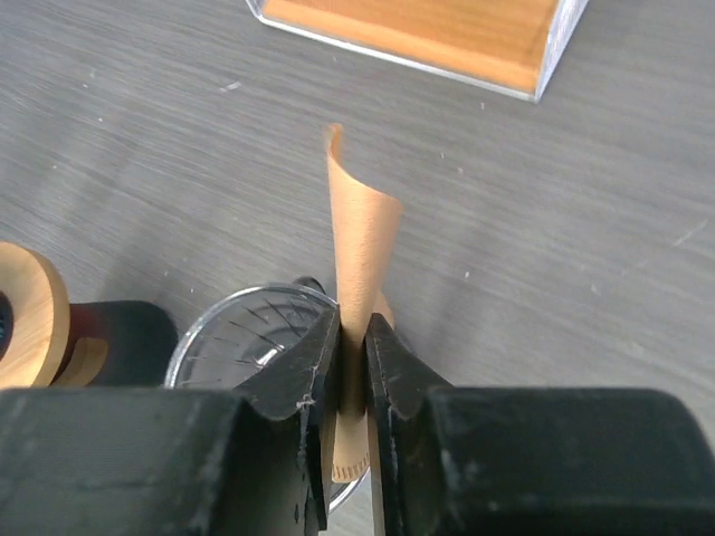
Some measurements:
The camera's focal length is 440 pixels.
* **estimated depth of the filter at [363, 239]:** 10.6 cm
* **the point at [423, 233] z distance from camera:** 36.9 cm
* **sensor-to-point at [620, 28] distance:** 37.1 cm
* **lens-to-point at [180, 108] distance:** 46.0 cm
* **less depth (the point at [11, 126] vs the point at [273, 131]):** the point at [273, 131]
